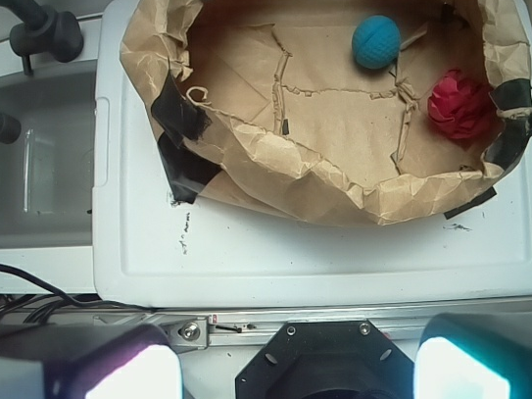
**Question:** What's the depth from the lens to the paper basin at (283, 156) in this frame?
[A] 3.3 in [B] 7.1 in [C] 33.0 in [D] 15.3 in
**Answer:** B

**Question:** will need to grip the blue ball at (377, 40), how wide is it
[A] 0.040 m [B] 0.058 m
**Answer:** A

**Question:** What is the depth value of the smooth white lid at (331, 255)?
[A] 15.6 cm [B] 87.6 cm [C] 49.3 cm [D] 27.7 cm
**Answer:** D

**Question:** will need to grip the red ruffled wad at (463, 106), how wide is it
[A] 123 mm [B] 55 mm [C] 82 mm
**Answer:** B

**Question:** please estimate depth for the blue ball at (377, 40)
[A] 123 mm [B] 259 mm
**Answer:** B

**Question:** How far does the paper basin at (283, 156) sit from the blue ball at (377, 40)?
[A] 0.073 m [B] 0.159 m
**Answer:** B

